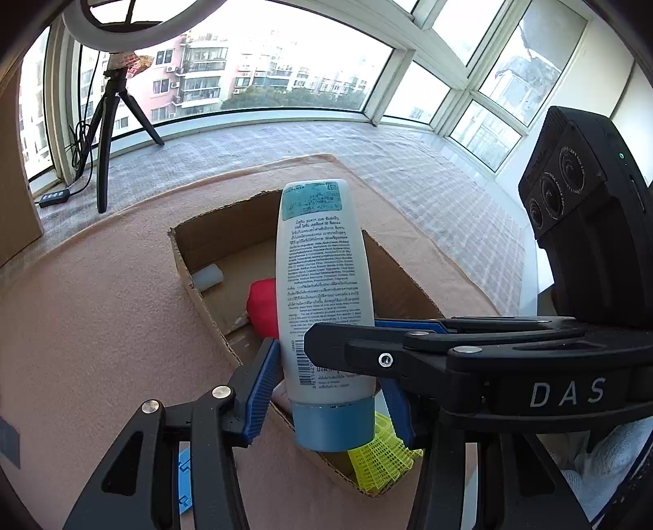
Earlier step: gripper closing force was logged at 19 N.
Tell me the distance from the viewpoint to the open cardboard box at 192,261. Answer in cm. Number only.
23.5
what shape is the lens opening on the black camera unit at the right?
round
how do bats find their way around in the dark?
Most bats use echolocation, making calls and listening for the echoes.
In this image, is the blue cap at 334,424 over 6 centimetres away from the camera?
Yes.
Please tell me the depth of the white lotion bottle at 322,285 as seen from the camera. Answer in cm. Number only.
11.5
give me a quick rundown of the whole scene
A black gripper with blue pads is at a white bottle, with an open carton holding a few small items behind it. The carton sits on a pinkish cloth in a bright room with big windows. A tripod stands near the glass and buildings are visible outside.
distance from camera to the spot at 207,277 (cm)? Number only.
23.7
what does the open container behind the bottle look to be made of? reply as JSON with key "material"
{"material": "cardboard"}
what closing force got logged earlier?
19 N
